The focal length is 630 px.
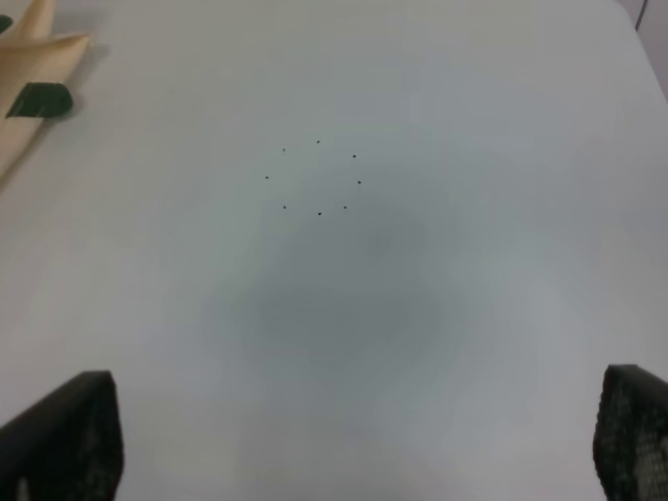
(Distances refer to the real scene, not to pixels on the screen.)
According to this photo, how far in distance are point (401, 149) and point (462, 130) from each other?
6.0 cm

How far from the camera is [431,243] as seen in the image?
1.530ft

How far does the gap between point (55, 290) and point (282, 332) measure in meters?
0.157

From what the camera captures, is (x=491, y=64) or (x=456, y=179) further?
(x=491, y=64)

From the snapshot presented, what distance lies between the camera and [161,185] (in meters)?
0.500

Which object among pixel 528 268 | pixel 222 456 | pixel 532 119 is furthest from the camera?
pixel 532 119

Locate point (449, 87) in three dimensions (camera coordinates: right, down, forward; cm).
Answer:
(10.4, -15.2, 59.0)

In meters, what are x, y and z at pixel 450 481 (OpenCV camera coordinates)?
(0.063, 0.127, 0.355)

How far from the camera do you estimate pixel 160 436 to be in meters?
0.367

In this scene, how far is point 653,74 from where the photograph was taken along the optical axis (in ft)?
2.007

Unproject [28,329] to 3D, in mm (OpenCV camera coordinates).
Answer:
(-197, 50, 412)

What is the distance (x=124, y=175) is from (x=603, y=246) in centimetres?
36.9

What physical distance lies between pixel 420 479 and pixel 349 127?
0.306 meters

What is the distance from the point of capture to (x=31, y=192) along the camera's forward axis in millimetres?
492

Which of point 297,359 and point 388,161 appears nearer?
point 297,359

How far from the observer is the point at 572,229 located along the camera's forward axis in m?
0.478

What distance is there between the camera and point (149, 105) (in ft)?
1.846

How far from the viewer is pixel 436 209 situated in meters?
0.489

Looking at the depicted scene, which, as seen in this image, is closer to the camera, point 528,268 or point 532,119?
point 528,268

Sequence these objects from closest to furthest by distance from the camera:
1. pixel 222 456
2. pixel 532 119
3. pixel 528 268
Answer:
pixel 222 456
pixel 528 268
pixel 532 119

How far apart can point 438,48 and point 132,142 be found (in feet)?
1.014

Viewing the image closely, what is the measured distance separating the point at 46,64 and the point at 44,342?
0.308 meters

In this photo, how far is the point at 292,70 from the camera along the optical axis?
60.3 cm
